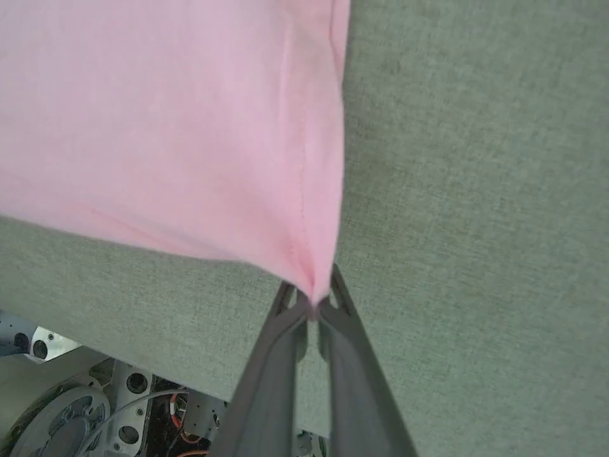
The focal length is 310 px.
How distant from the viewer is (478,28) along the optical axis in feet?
0.363

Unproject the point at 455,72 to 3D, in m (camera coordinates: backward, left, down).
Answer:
(-0.114, -0.057, -0.058)

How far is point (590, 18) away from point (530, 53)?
2.5cm

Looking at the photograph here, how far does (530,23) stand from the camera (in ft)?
0.353

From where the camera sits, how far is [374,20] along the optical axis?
0.376ft

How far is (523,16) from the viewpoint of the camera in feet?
0.353

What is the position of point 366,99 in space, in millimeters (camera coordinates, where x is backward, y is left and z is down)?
(-121, -24, -50)

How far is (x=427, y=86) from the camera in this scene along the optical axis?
11.7cm

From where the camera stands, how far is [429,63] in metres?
0.115

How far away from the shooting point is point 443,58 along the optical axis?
0.374 ft

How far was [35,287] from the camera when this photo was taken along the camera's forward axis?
17.9 centimetres

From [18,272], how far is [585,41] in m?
0.292

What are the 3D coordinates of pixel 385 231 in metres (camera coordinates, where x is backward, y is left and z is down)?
(-0.129, -0.033, 0.001)

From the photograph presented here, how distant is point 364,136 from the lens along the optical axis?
0.402 ft

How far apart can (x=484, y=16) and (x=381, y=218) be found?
8.3 centimetres
